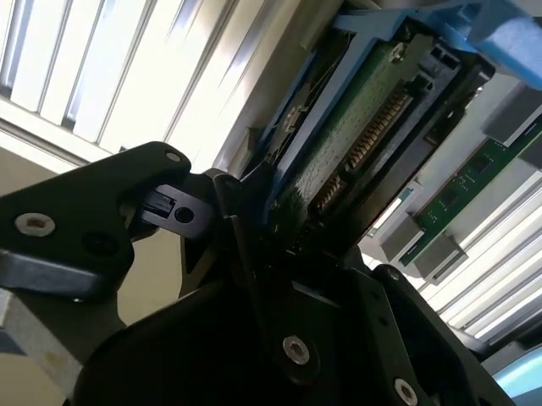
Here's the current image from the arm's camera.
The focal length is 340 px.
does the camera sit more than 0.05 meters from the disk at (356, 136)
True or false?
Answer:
true
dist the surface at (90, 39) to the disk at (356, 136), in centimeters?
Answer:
18.6 centimeters
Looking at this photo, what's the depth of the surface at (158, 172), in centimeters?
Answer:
10.0 centimeters
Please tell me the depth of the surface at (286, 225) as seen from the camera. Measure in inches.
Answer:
4.5 inches
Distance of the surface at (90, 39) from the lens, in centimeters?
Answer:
20.1 centimeters
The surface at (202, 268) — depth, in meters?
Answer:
0.098 meters
